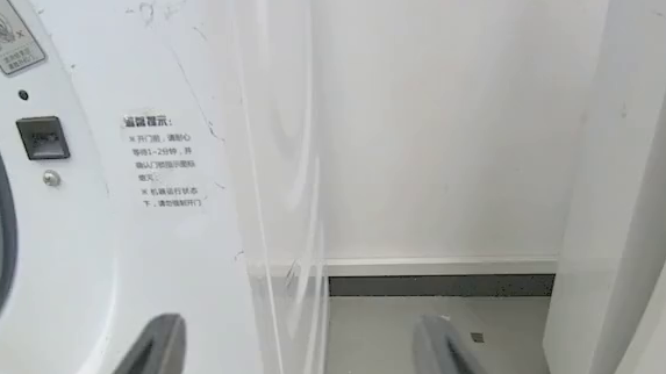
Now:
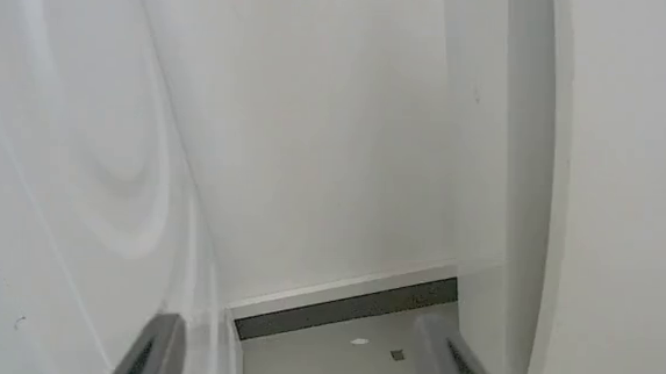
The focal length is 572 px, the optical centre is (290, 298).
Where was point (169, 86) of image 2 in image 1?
[316, 49]
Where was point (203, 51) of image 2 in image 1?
[355, 21]
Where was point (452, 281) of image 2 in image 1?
[549, 277]
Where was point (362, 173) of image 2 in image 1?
[480, 159]
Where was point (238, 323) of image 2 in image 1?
[332, 280]
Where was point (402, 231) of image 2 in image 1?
[506, 221]
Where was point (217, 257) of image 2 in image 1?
[325, 216]
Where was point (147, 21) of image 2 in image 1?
out of view
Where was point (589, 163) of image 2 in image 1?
out of view
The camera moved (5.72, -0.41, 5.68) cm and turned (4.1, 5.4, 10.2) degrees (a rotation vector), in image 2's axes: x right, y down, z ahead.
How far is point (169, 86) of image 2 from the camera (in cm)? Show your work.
Same point in image 1: (316, 49)
Lens distortion: small
Corrected for the turn = (316, 49) rotated by (-4.1, -5.4, -10.2) degrees = (222, 99)
Shift in x = 222 - 169 = 53 px
Pixels from centre = 222 - 290 = -68 px
Depth = (focal length · move right - pixels from centre · move ahead) / shift = (572 · 5.72 - (-68) · 5.68) / 53 = (3271.84 - (-386.24)) / 53 = 3658.08 / 53 = 69.0 cm
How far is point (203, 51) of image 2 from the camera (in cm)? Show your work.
Same point in image 1: (355, 21)
Lens distortion: small
Corrected for the turn = (355, 21) rotated by (-4.1, -5.4, -10.2) degrees = (255, 68)
Shift in x = 255 - 203 = 52 px
Pixels from centre = 255 - 290 = -35 px
Depth = (focal length · move right - pixels from centre · move ahead) / shift = (572 · 5.72 - (-35) · 5.68) / 52 = (3271.84 - (-198.8)) / 52 = 3470.64 / 52 = 66.7 cm
